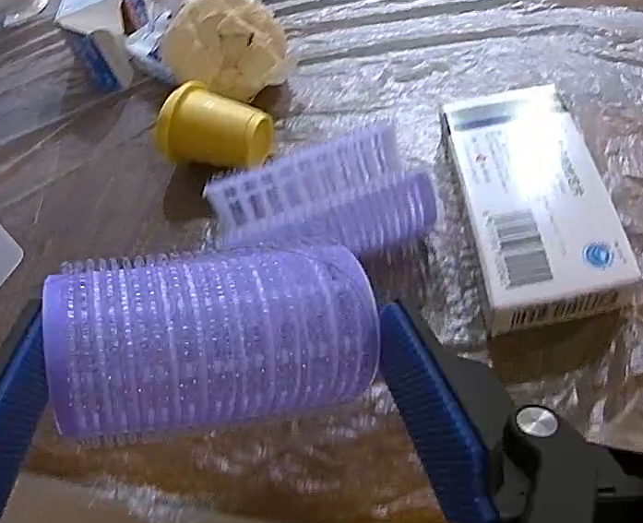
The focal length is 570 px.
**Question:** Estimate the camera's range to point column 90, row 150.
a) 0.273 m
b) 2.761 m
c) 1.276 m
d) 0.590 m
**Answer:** a) 0.273 m

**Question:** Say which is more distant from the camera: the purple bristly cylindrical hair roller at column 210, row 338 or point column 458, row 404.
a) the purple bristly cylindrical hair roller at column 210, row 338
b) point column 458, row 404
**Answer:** a) the purple bristly cylindrical hair roller at column 210, row 338

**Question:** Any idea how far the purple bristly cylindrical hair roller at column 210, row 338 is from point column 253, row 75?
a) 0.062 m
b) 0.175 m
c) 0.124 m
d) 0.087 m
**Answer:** b) 0.175 m

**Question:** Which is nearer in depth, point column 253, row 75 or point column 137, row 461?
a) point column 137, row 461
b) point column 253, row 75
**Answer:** a) point column 137, row 461

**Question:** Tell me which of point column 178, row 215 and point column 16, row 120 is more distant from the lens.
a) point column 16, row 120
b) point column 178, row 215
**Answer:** a) point column 16, row 120

